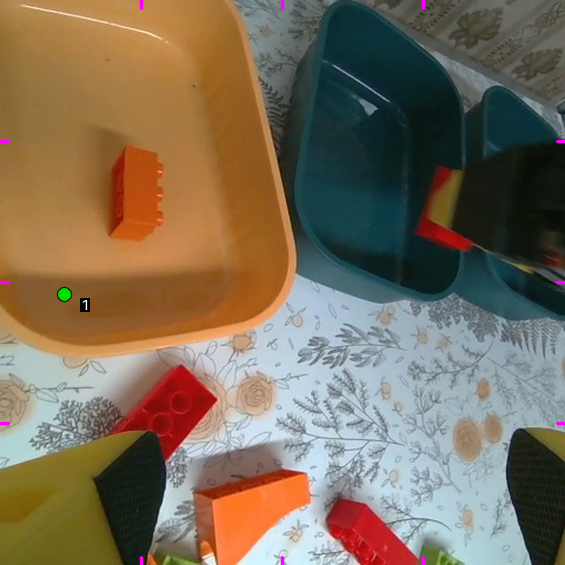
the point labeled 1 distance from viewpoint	26.1cm
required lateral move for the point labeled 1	left
